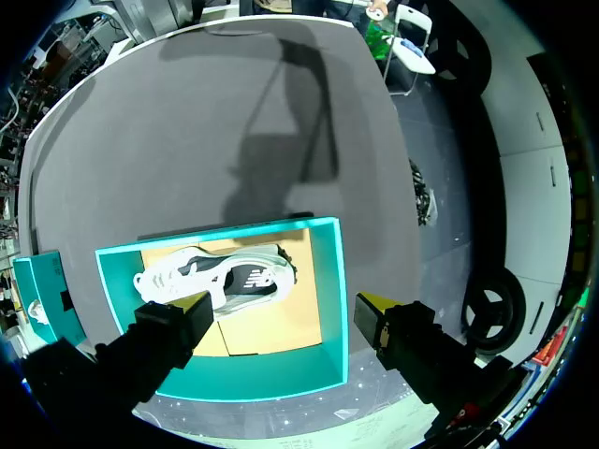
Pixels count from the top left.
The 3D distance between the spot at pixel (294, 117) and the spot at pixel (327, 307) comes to 37.6 centimeters.
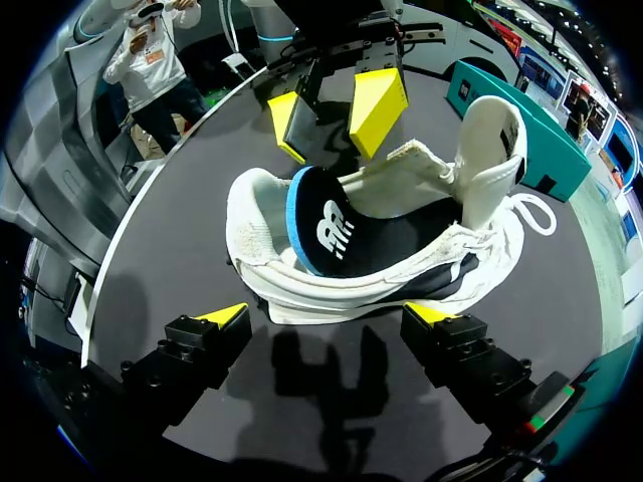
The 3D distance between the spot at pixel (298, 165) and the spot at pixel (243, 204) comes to 20.7 centimeters.
